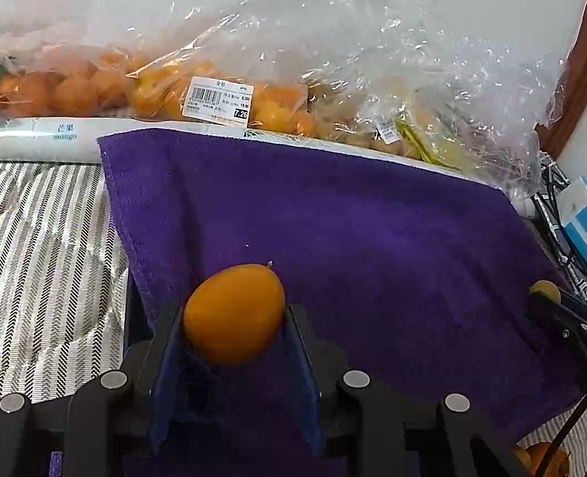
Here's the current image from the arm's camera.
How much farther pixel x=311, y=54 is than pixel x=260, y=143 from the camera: seventy-three millimetres.
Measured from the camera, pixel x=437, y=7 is three hundred twenty-six millimetres away.
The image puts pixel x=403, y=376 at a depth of one hundred seventy-two millimetres.
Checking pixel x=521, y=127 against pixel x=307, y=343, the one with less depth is pixel x=307, y=343.
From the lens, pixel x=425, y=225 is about two hundred seventy-two millimetres away.
